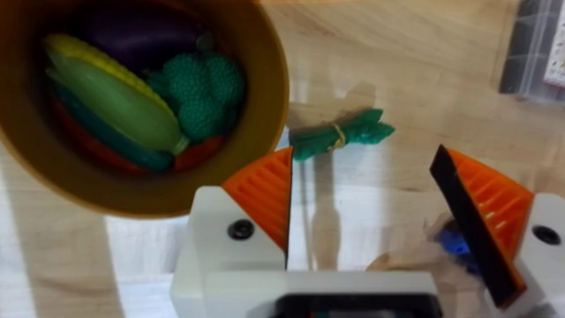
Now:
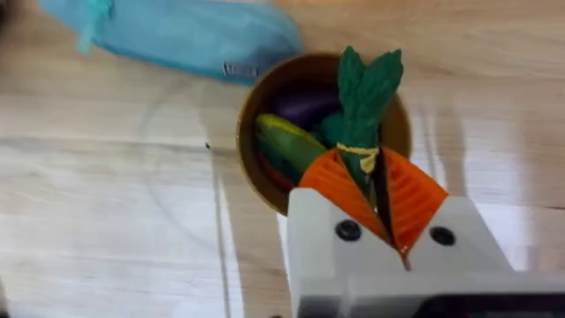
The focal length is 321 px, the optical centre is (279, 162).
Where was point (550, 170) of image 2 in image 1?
[408, 153]
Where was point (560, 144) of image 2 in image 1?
[418, 127]
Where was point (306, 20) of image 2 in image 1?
out of view
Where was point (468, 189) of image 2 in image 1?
[335, 168]
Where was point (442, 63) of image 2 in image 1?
[321, 20]
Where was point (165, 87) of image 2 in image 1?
out of view
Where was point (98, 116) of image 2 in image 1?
out of view
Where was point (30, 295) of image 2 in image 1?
out of view
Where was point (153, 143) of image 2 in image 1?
out of view
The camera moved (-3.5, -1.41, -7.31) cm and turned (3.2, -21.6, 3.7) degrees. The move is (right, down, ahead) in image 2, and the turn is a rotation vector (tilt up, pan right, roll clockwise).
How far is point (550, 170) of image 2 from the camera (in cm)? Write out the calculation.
In image 1: (408, 153)
Lens distortion: small
Without the rotation = (408, 153) rotated by (-3.2, 21.6, -3.7) degrees = (583, 156)
Disparity in x = 583 - 550 = 33 px
Pixels from centre = 583 - 279 = 304 px
Depth = (focal length · move right - pixels from centre · move ahead) / disparity = (321 · (-3.5) - 304 · (-7.31)) / 33 = (-1123.5 - (-2222.24)) / 33 = 1098.74 / 33 = 33.3 cm
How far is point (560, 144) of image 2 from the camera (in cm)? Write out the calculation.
In image 1: (418, 127)
Lens distortion: small
Without the rotation = (418, 127) rotated by (-3.2, 21.6, -3.7) degrees = (595, 122)
Disparity in x = 595 - 560 = 35 px
Pixels from centre = 595 - 279 = 316 px
Depth = (focal length · move right - pixels from centre · move ahead) / disparity = (321 · (-3.5) - 316 · (-7.31)) / 35 = (-1123.5 - (-2309.96)) / 35 = 1186.46 / 35 = 33.9 cm
